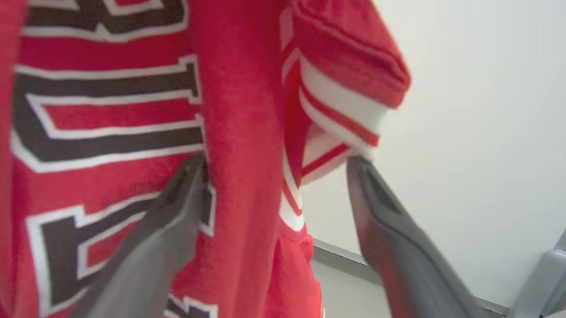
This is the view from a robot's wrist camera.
**Question:** I'd like the distance from the camera to the spot at (188, 180).
**Answer:** 9.4 centimetres

**Question:** I'd like the distance from the camera to the spot at (546, 212).
**Answer:** 59.1 centimetres

**Question:** I'd like the distance from the camera to the spot at (562, 20).
**Answer:** 47.6 centimetres

**Question:** I'd like the distance from the camera to the spot at (335, 208).
**Answer:** 72.4 centimetres

**Question:** I'd like the distance from the camera to the spot at (337, 292).
**Answer:** 75.6 centimetres

**Question:** I'd like the distance from the camera to the spot at (162, 223).
**Answer:** 8.1 centimetres

